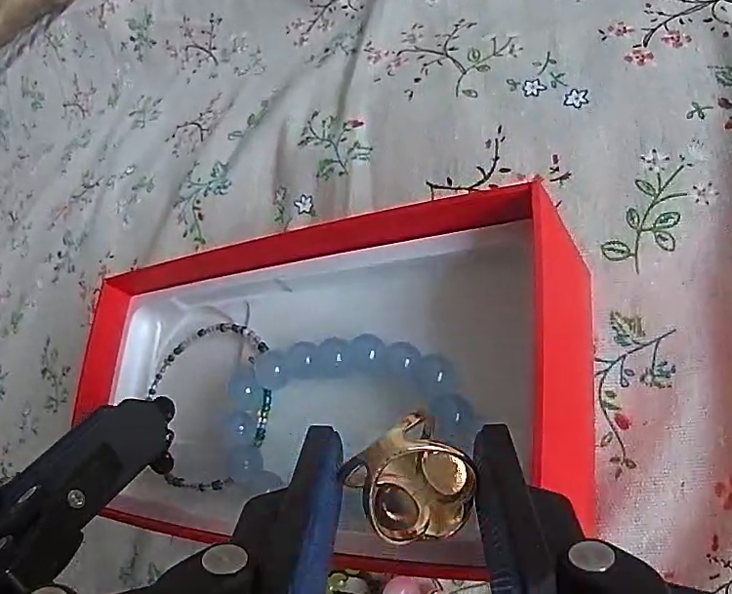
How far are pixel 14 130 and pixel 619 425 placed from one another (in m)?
0.645

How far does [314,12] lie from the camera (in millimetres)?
349

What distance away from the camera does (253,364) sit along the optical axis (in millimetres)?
201

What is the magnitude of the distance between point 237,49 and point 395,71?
171 millimetres

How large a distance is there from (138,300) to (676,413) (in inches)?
8.03

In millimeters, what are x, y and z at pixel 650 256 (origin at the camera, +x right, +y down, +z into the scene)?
(91, -13, 177)

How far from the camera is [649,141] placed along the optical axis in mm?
188

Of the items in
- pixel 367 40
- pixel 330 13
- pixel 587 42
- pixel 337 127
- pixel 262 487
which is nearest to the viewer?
pixel 262 487

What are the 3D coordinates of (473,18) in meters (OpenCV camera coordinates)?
(0.050, -0.134, 0.262)

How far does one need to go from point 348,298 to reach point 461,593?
0.323 ft

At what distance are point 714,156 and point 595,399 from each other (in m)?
0.093

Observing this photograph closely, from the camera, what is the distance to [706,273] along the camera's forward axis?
0.164 meters

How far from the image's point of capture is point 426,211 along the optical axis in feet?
0.518

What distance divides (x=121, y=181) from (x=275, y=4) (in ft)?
0.510

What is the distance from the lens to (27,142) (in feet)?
1.780

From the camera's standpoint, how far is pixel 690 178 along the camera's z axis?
0.580ft

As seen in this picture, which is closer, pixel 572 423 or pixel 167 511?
pixel 572 423

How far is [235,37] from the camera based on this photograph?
1.270 ft

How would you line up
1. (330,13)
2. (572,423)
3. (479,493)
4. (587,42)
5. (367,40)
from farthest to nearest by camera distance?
(330,13)
(367,40)
(587,42)
(572,423)
(479,493)

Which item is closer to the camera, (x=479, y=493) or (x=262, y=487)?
(x=479, y=493)

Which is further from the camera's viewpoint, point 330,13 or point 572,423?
point 330,13

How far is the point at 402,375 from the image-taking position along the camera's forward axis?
158mm

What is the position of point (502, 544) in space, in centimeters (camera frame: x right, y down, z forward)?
(2.0, 3.8, 8.4)
